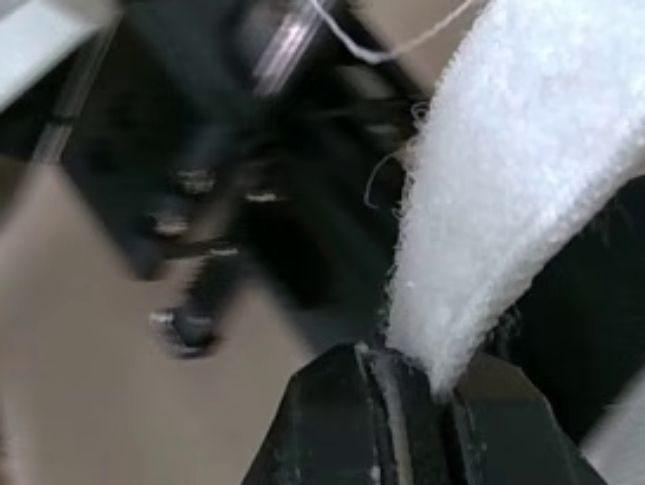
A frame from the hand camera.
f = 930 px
The spot at pixel <459, 367> is it farther from camera than the spot at pixel <313, 62>? (yes/no)
no
The spot at pixel <223, 60> is it farther from camera than the spot at pixel <520, 41>? (yes/no)
yes
The spot at pixel <246, 34> is it farther from camera than the spot at pixel <509, 422>? (yes/no)
yes
the depth at the spot at pixel <154, 209> in inches? Roughly is fine.
about 6 inches
Straight-line distance, the spot at pixel <520, 41> to the spot at pixel <223, 60> in inches? Roughly is fine.
about 3 inches
